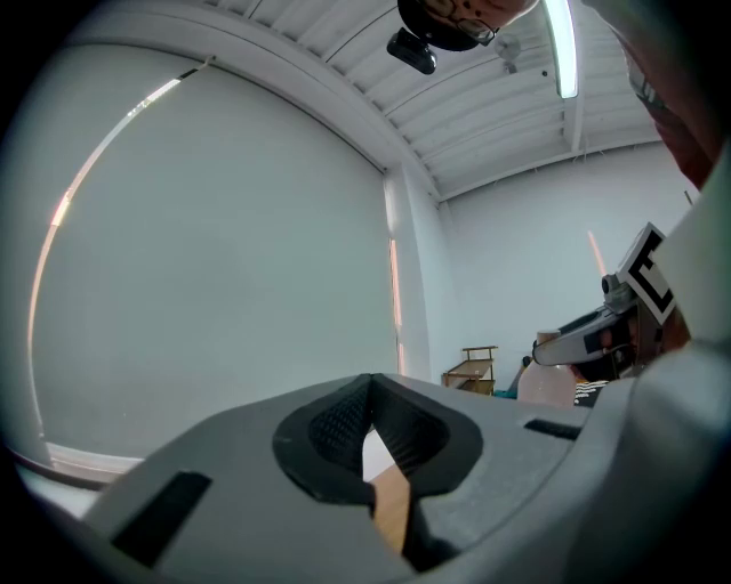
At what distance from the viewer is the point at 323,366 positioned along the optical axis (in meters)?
0.703

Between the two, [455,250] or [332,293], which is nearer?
[332,293]

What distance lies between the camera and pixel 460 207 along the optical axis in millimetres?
2003

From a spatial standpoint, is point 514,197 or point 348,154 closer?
point 348,154

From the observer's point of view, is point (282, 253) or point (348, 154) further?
point (348, 154)

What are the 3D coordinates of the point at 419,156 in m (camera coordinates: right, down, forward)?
(0.642, -1.517, 1.648)

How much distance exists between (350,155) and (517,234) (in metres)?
1.934

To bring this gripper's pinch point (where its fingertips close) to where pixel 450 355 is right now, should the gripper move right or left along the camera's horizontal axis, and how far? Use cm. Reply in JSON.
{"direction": "right", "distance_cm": 74.6}

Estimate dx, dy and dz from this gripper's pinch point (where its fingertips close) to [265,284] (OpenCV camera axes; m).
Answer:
(-0.367, -0.067, 0.471)

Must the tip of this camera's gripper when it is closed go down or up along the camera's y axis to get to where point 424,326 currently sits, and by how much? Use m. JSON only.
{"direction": "down", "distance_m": 0.201}

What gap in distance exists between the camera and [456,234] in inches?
78.95

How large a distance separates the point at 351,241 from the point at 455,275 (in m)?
1.536

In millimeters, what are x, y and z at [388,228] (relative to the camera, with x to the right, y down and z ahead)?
(206, -494, 1369)

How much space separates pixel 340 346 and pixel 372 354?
24.8cm

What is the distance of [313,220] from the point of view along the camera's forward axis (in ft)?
2.611

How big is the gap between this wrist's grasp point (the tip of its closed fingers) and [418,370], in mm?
1129

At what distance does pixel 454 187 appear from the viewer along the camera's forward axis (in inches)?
75.63

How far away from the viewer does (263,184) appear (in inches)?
24.09

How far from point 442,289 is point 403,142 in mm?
1492

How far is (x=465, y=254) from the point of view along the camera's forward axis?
6.247 feet

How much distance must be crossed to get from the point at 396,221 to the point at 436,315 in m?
0.819

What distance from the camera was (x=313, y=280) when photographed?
29.32 inches

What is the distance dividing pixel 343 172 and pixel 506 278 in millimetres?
1914

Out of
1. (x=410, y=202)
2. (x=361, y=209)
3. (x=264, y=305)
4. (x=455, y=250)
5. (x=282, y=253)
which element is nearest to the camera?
(x=264, y=305)

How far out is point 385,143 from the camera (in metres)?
1.274

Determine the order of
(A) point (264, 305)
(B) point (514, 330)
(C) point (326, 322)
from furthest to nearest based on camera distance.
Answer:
(B) point (514, 330) → (C) point (326, 322) → (A) point (264, 305)

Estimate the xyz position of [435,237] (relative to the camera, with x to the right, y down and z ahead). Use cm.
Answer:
(73.9, -52.3, 166.1)
